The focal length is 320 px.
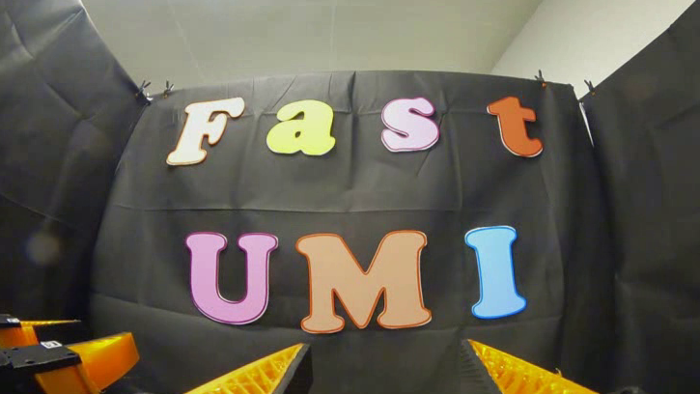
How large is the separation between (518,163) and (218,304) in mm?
1111

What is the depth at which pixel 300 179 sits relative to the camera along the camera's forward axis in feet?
3.290

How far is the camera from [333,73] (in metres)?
1.215

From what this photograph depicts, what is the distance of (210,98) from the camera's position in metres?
1.117

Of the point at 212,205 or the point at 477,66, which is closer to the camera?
the point at 212,205

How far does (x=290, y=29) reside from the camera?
209.7cm

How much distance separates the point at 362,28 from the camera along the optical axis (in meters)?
2.167

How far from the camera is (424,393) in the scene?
70.7 cm

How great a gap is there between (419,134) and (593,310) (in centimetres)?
93.0

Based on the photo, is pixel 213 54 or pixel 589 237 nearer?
pixel 589 237

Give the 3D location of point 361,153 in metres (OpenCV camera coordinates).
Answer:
(0.038, -0.166, 1.041)

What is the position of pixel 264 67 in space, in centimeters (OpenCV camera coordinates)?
(-74.6, -127.6, 247.0)

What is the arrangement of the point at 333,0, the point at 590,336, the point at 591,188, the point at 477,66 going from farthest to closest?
the point at 477,66
the point at 333,0
the point at 591,188
the point at 590,336

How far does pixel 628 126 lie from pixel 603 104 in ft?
0.631

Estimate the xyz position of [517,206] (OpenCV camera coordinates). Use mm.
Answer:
(545, 22, 942)

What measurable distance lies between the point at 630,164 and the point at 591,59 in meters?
0.920

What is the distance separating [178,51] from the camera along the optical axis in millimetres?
2013

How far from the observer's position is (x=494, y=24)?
2064 mm

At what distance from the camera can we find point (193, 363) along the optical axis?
0.731m

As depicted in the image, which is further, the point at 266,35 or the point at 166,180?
the point at 266,35

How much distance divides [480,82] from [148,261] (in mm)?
1434

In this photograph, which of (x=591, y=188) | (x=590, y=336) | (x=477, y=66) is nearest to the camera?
(x=590, y=336)

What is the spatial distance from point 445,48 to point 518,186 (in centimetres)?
204.0
